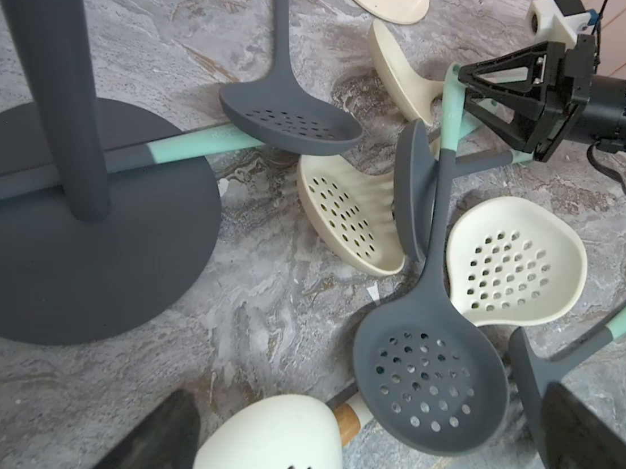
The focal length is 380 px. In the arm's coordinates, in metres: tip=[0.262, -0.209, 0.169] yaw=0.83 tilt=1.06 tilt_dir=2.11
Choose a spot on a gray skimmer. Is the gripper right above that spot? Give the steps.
Gray skimmer: at (429, 392)
Where the gripper would land: (262, 411)
Gap right in the image ≈ 0.107 m
Gap up in the image ≈ 0.011 m
Image right, in the arm's axes = (cos(yaw), sin(yaw)) = (cos(0.83), sin(0.83)) = (0.675, 0.738)
Image up, in the arm's axes = (-sin(yaw), cos(yaw)) = (-0.738, 0.675)
Move = gap right × image right + gap up × image up = 0.107 × (0.675, 0.738) + 0.011 × (-0.738, 0.675) = (0.064, 0.086) m
Goal = tip + move = (0.262, -0.209) + (0.064, 0.086) = (0.326, -0.123) m
Length of the move = √(0.064² + 0.086²) = 0.107 m
Lined up (within 0.02 m)? 0.107 ≥ 0.02, so no
